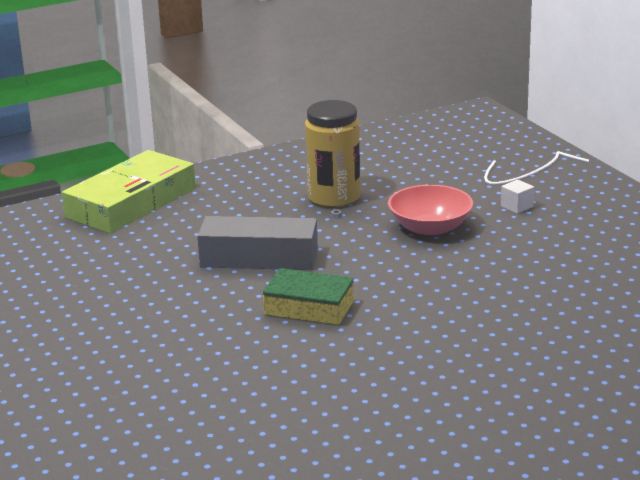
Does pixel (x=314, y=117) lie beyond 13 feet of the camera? no
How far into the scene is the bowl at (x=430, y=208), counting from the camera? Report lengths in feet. 6.5 feet
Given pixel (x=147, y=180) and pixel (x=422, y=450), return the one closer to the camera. pixel (x=422, y=450)
